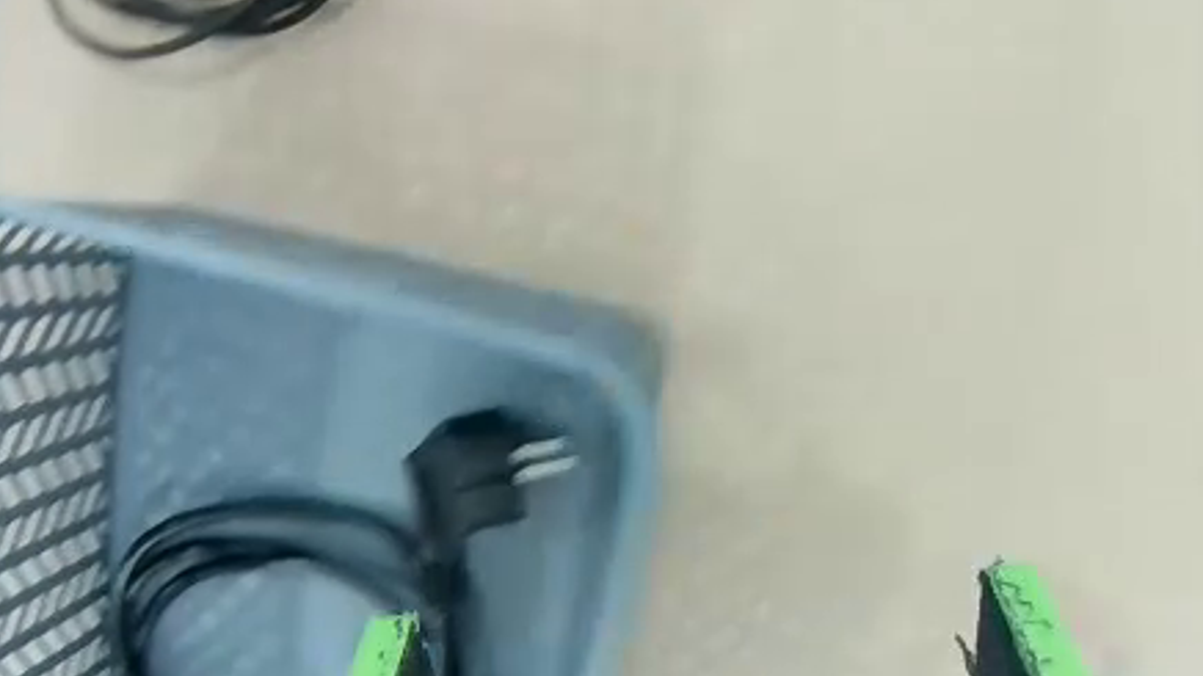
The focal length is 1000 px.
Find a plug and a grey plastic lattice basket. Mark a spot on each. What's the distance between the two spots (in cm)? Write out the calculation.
Plug: pixel (470, 470), depth ~ 28.9 cm
Grey plastic lattice basket: pixel (108, 373), depth ~ 32.6 cm
Gap across the image ~ 15.4 cm
Depth gap = 32.6 - 28.9 = 3.7 cm
Total distance = sqrt(gap across the image**2 + depth gap**2) = sqrt(15.4**2 + 3.7**2) = 15.8 cm
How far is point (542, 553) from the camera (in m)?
0.334
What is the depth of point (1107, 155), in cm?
31.2
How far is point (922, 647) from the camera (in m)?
0.336
